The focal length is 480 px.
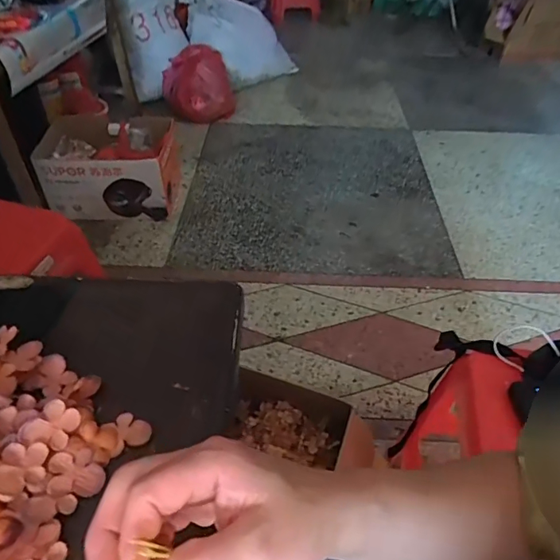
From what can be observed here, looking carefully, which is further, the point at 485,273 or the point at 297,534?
the point at 485,273

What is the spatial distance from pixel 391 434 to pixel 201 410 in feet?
3.120

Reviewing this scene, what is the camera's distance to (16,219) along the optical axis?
3.283ft

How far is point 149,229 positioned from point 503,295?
128.3cm

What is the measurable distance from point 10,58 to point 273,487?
1.622 meters

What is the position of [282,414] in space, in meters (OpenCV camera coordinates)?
(0.006, 0.285, 1.015)

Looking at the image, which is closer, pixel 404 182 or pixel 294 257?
pixel 294 257

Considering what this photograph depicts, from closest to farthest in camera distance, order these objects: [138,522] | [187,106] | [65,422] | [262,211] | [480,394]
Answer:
[138,522]
[65,422]
[480,394]
[262,211]
[187,106]

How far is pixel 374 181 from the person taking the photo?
2.040m

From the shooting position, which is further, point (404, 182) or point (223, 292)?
point (404, 182)

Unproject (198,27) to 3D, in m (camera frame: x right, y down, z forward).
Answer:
(-0.432, -1.337, 2.525)

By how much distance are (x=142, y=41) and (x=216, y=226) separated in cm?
124.8

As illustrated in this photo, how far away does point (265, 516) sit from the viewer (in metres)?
0.225

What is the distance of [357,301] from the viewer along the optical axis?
5.064ft

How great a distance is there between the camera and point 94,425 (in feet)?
1.139

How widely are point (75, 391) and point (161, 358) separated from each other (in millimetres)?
70

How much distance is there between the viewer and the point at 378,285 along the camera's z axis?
1.607m

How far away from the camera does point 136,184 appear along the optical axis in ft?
5.604

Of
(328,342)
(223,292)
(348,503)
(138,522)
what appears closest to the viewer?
(138,522)

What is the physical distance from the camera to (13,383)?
0.355 m

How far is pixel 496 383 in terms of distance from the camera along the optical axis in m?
0.826

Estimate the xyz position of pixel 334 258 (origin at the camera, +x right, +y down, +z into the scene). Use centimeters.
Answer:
(19.3, -7.5, 169.3)

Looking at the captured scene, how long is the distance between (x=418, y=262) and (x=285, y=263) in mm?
476
